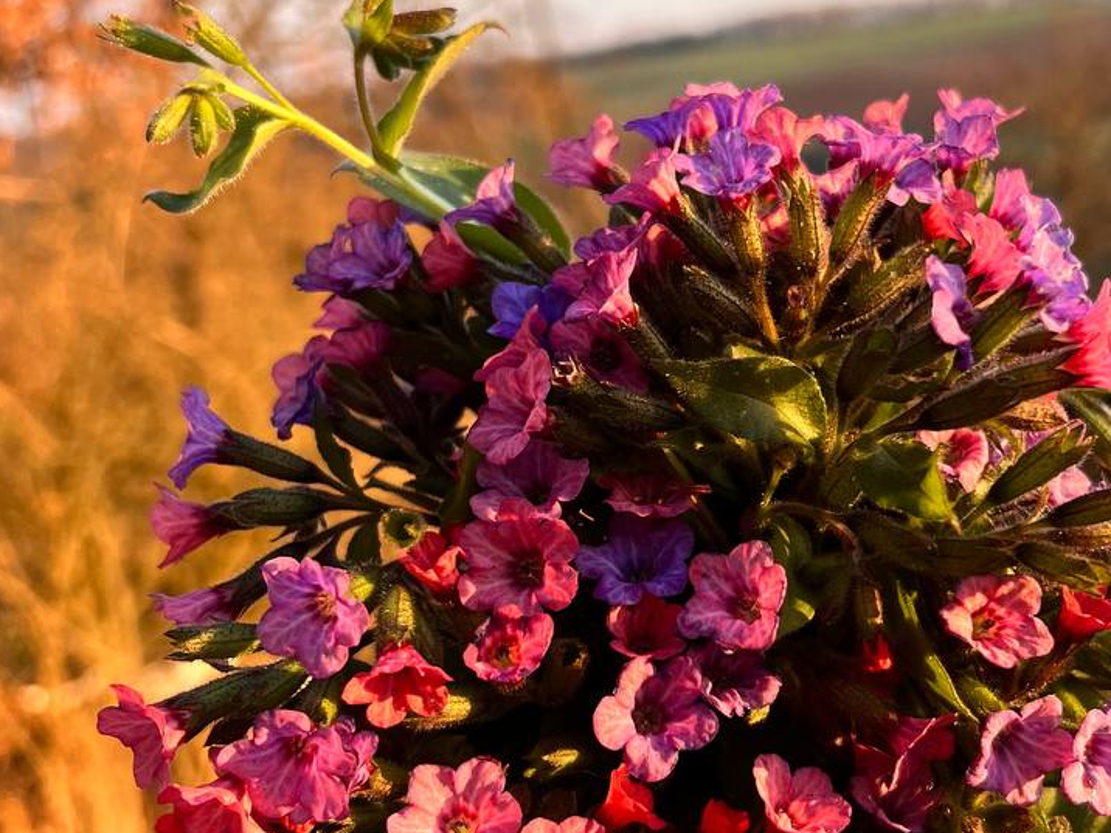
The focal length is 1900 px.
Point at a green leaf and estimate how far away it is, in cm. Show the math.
Location: (753, 399)
Edges: (666, 376), (824, 418)
Size in pixels = √((824 - 666)² + (418 - 376)²) = 163 px
True size ≈ 2.1 cm
Distance = focal length × true size / size in pixels = 1900 × 2.1 / 163 = 24.5 cm
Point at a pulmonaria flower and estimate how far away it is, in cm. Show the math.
Location: (298, 765)
Edges: (213, 760), (368, 768)
Size in pixels = √((368 - 213)² + (768 - 760)²) = 155 px
True size ≈ 2.0 cm
Distance = focal length × true size / size in pixels = 1900 × 2.0 / 155 = 24.5 cm
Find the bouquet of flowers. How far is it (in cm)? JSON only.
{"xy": [736, 622], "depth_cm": 24.2}
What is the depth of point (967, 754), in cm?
25.8
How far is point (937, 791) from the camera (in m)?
0.26
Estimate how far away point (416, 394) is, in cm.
29.1
